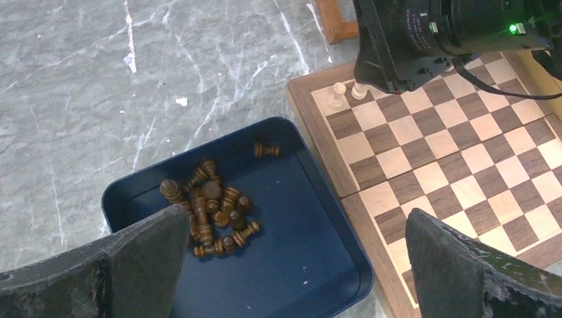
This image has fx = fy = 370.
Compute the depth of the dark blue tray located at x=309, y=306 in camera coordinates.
About 34.8 centimeters.
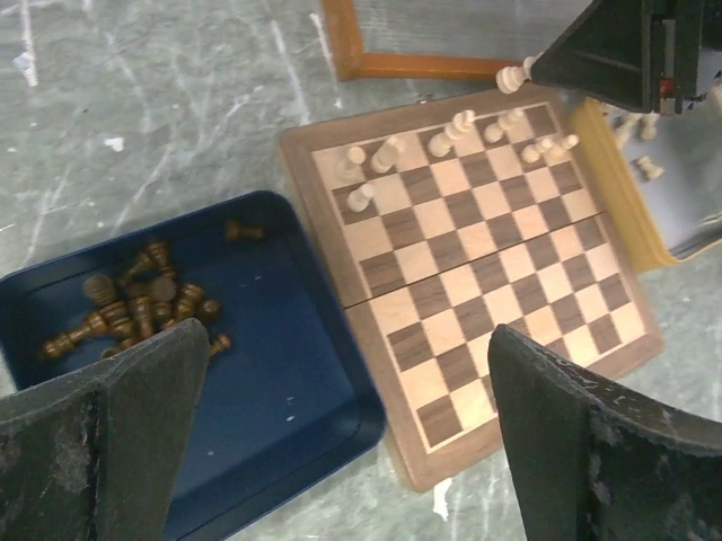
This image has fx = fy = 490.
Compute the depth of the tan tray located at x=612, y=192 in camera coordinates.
About 46.2 centimeters.
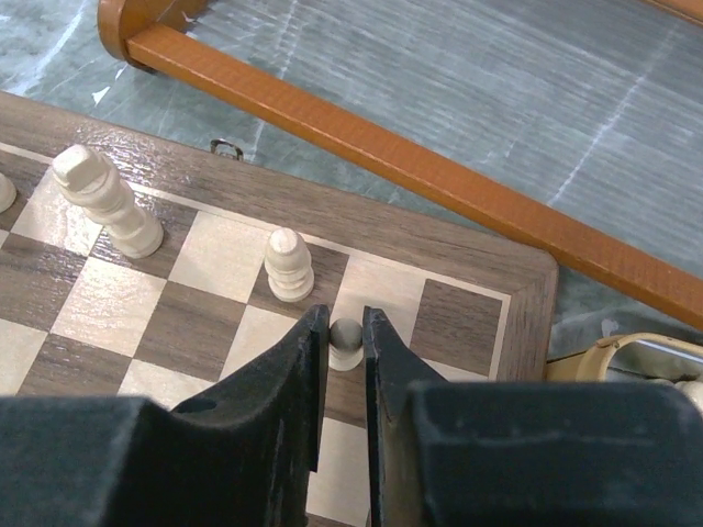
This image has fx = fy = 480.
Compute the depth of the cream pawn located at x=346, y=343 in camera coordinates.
About 15.8 centimeters.
